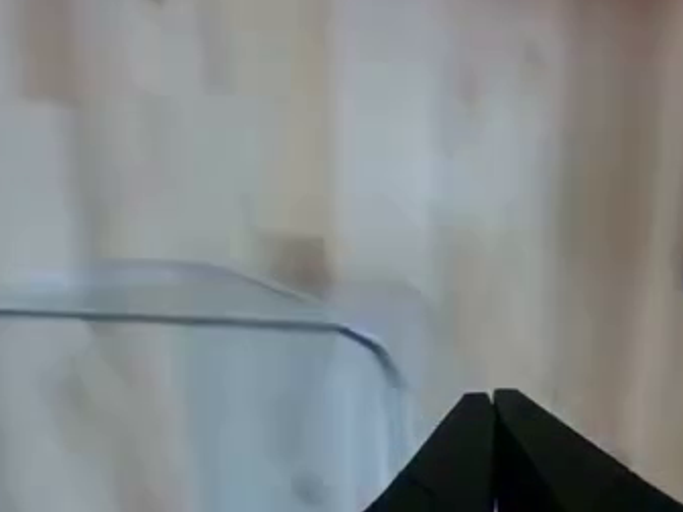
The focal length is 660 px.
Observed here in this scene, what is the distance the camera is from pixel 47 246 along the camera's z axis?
34.1 centimetres

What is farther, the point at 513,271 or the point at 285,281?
the point at 285,281

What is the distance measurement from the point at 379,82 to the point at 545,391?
144mm

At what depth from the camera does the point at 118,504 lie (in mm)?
359

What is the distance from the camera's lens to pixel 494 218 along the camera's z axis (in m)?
0.26

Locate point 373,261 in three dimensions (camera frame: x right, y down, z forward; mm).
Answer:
(14, 2, 282)

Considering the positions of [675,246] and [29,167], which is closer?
[675,246]

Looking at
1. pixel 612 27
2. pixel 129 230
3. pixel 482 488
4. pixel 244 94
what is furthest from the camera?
pixel 129 230

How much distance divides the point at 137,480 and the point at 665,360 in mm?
268

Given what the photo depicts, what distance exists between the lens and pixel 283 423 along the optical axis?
1.025ft

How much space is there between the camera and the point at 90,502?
36.6cm

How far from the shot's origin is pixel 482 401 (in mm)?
96

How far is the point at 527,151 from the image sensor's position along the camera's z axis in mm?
252

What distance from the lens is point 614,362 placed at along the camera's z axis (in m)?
0.25

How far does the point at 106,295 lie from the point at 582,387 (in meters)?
0.23

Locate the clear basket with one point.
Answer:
(196, 401)

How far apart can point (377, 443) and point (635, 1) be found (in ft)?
0.69

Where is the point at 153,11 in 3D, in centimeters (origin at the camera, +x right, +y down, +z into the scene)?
(-7.8, -10.3, 29.8)
